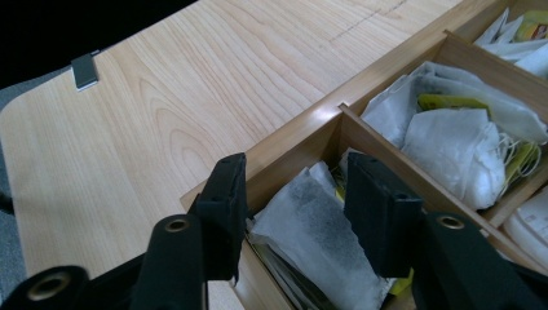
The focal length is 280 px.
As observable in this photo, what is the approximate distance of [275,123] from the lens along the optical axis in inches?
8.50

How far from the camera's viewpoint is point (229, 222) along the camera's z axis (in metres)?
0.069

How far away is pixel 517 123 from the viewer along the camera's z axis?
0.113 metres

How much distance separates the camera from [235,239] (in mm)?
74

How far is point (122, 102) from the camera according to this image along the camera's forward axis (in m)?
0.252

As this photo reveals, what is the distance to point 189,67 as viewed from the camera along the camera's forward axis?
0.261 meters

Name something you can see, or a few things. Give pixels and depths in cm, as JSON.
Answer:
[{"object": "white tea bag", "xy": [317, 238], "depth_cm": 10.6}]

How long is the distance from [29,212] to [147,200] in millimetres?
95

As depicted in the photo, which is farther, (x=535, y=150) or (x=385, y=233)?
(x=535, y=150)

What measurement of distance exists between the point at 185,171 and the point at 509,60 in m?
0.208

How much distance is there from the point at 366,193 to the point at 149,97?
8.99 inches

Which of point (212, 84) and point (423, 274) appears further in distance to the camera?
point (212, 84)

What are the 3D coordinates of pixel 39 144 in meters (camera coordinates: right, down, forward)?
(-0.203, -0.009, 0.241)

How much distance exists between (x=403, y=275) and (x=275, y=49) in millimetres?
228

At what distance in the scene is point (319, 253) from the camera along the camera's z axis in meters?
0.104

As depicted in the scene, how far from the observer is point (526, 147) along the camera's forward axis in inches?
4.32

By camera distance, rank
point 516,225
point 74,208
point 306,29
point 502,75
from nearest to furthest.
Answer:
point 516,225
point 502,75
point 74,208
point 306,29

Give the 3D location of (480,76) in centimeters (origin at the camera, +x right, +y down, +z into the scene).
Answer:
(9.7, -3.6, 13.0)
